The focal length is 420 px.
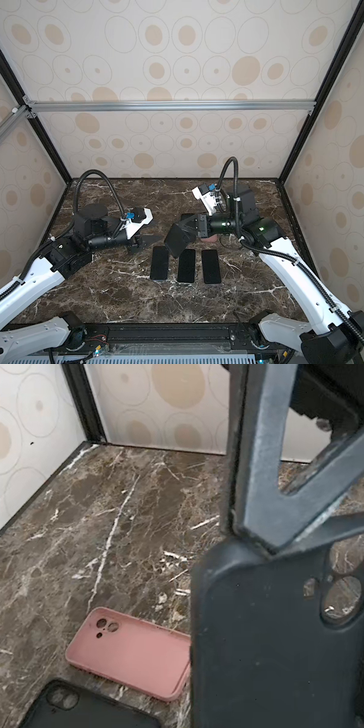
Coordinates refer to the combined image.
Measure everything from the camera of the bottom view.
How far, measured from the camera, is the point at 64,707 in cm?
46.7

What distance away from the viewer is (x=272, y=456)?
0.117m

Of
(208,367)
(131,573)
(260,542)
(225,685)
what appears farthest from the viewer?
(208,367)

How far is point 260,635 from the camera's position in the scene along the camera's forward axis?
5.40 inches

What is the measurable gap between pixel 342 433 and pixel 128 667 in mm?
391

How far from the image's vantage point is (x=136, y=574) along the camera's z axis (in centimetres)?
58.2

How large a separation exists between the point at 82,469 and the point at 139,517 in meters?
0.190

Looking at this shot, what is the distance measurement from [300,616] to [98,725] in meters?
0.360

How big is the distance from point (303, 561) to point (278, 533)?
2.0 centimetres

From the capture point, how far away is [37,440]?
794mm

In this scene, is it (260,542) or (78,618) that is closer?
(260,542)

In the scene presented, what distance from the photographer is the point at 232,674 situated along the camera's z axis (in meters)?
0.141

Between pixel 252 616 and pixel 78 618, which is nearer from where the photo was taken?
pixel 252 616

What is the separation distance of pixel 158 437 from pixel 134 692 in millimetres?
545

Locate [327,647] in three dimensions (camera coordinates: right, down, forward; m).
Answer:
(0.053, 0.034, 0.151)

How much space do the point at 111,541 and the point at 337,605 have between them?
518 mm

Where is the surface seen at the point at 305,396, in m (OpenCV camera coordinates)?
(0.043, -0.049, 0.146)

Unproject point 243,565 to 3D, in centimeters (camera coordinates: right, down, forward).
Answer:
(1.8, 0.5, 11.9)

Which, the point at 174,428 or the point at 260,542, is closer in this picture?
the point at 260,542

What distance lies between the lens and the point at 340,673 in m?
0.159

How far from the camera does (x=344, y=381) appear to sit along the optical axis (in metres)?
0.132

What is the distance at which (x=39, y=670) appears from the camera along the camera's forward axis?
1.665 feet

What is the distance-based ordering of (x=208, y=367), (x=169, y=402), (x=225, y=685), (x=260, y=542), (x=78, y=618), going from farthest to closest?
(x=169, y=402) → (x=208, y=367) → (x=78, y=618) → (x=225, y=685) → (x=260, y=542)
